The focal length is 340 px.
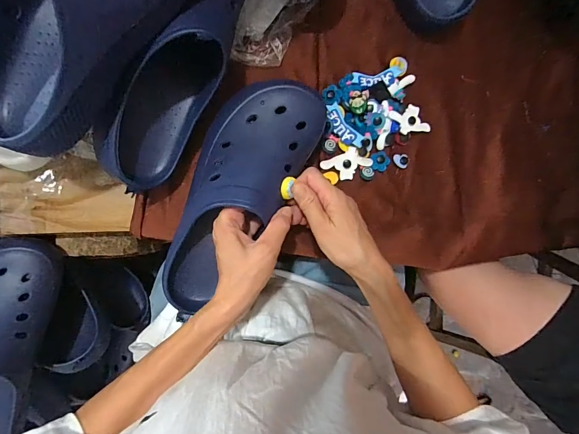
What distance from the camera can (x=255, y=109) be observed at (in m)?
0.358

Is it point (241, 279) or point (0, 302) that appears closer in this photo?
point (241, 279)

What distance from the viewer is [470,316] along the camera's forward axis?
0.601 metres

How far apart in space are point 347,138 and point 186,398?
1.078 feet

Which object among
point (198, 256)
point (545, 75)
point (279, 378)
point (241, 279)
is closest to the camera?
point (279, 378)

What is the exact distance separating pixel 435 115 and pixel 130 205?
0.407m

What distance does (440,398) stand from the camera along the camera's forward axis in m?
0.347

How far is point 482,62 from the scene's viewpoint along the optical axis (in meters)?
0.462

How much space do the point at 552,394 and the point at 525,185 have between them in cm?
36.9

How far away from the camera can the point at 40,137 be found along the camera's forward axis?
10.95 inches

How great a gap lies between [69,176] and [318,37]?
35.0cm

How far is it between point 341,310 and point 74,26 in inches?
17.27

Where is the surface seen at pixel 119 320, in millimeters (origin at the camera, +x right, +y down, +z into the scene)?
(-301, 182, 589)

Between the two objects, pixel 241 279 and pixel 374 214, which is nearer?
pixel 241 279

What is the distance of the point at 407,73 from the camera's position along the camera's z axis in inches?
17.39

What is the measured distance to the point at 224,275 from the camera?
0.318 m

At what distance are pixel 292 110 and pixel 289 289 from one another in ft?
0.801

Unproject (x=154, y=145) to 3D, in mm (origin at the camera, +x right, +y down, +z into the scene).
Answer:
(-153, -80, 377)

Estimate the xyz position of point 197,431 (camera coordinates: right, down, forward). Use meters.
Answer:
(-0.059, 0.137, 0.214)

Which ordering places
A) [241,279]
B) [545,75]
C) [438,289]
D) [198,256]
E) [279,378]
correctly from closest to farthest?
[279,378]
[241,279]
[198,256]
[545,75]
[438,289]

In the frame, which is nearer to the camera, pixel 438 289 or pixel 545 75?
pixel 545 75

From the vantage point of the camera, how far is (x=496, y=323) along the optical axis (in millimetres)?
573

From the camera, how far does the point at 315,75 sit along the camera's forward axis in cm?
43.4
